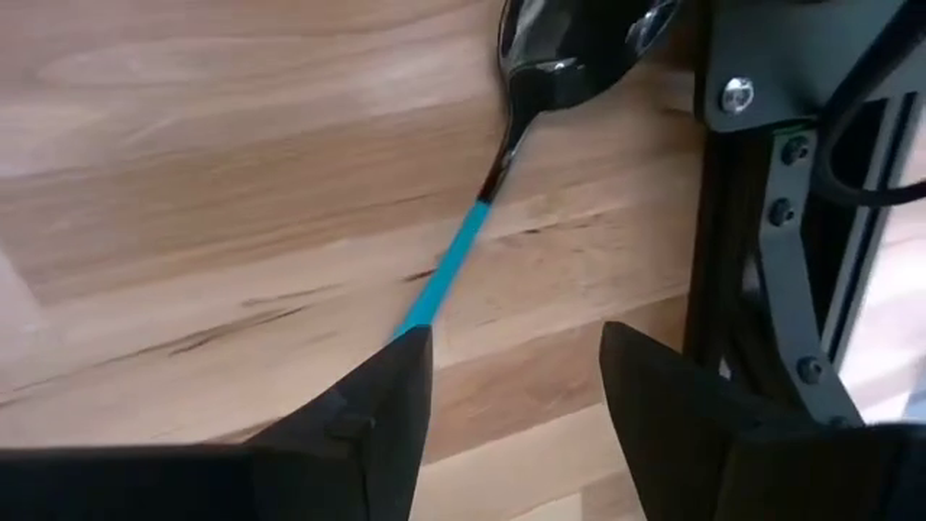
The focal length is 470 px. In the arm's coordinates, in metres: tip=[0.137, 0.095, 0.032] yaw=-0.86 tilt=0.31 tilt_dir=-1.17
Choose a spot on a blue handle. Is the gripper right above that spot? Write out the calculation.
Blue handle: pixel (450, 268)
Spot straight below the gripper: (463, 260)
Gap right in the picture ≈ -0.004 m
Gap up in the picture ≈ -0.002 m
Picture right, in the arm's axes = (cos(yaw), sin(yaw)) = (cos(-0.86), sin(-0.86)) = (0.652, -0.758)
Picture up, in the arm's axes = (-sin(yaw), cos(yaw)) = (0.758, 0.652)
Move = gap right · picture right + gap up · picture up = -0.004 · (0.652, -0.758) + (-0.002) · (0.758, 0.652) = (-0.004, 0.002) m
Goal = tip + move = (0.137, 0.095) + (-0.004, 0.002) = (0.133, 0.097) m
Distance to move = √((-0.004)² + 0.002²) = 0.004 m
Lined up (within 0.02 m)? 0.004 < 0.02, so yes
